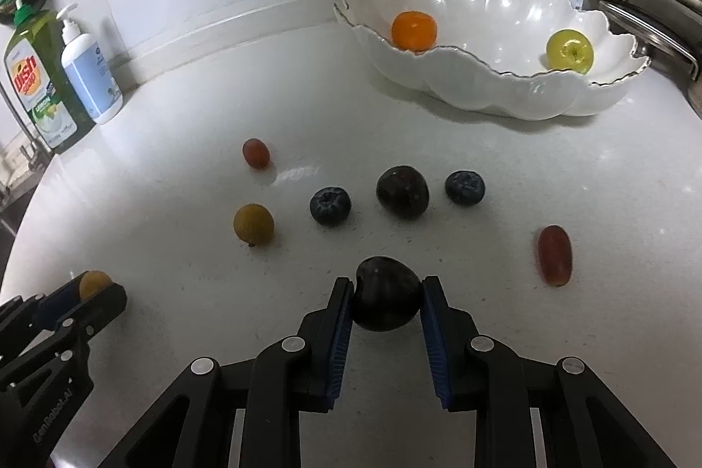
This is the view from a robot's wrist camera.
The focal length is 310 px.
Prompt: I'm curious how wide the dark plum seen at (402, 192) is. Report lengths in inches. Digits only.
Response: 1.1

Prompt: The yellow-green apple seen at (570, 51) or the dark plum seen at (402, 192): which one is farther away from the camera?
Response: yellow-green apple

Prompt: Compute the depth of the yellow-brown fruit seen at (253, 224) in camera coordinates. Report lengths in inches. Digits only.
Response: 5.8

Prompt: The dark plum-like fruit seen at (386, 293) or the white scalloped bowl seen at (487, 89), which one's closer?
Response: dark plum-like fruit

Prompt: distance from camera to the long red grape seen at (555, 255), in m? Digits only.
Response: 0.133

